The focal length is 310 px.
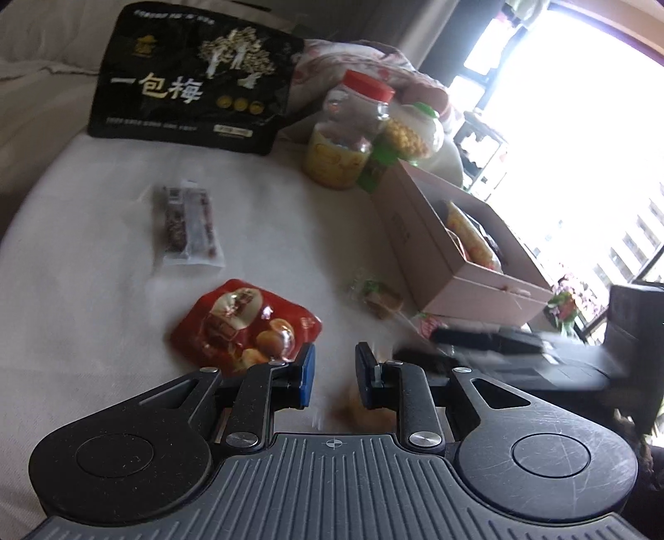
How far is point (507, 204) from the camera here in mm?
2302

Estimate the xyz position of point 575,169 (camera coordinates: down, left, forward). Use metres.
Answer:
(-0.820, -1.921, 1.784)

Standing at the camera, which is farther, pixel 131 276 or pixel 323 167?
pixel 323 167

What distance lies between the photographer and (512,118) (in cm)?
216.1

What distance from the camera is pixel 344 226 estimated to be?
339 millimetres

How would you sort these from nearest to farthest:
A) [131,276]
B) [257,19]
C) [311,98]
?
[131,276]
[311,98]
[257,19]

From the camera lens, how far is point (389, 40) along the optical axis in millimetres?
678

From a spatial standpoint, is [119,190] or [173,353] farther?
[119,190]

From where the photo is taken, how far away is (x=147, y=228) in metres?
0.211

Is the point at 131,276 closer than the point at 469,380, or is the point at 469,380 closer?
the point at 469,380

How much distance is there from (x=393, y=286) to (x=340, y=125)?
21.0cm

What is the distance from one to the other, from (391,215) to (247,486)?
346 mm

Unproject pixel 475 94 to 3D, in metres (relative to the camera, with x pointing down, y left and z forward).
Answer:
(-1.700, -1.357, 2.352)

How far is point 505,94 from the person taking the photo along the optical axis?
7.081 feet

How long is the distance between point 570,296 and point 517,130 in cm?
156.0

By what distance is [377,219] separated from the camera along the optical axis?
15.09 inches

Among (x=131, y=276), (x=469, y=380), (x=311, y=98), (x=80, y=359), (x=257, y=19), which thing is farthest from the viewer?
(x=257, y=19)

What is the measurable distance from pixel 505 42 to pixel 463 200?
2.799 meters

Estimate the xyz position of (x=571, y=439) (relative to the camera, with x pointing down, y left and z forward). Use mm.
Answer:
(39, -56, 48)

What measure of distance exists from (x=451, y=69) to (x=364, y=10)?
394mm

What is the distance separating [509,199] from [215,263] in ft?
8.803

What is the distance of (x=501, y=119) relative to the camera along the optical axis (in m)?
2.245

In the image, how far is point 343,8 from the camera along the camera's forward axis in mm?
838
